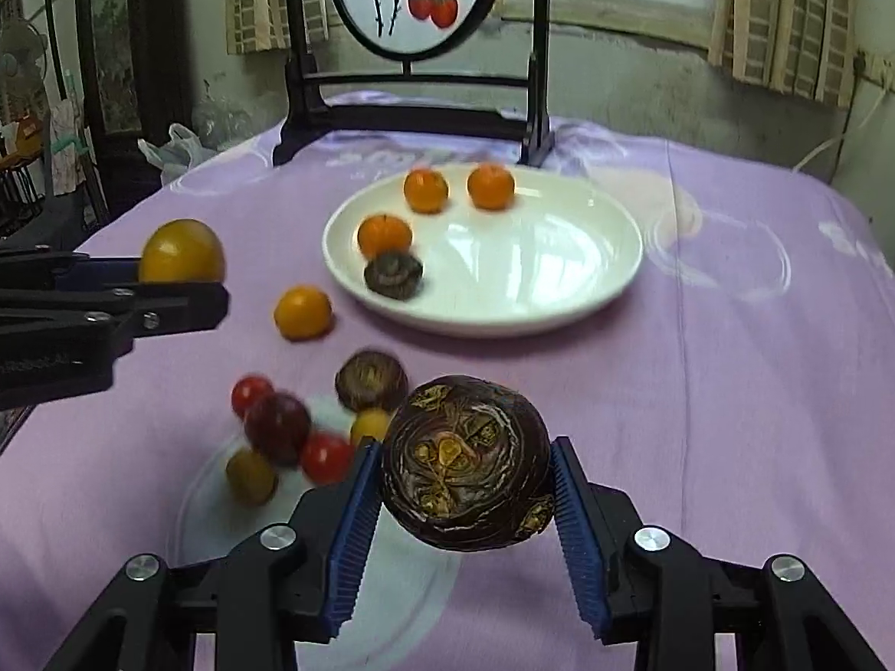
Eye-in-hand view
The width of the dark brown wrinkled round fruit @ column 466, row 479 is 39 millimetres.
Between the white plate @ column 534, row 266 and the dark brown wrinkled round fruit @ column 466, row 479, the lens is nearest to the dark brown wrinkled round fruit.
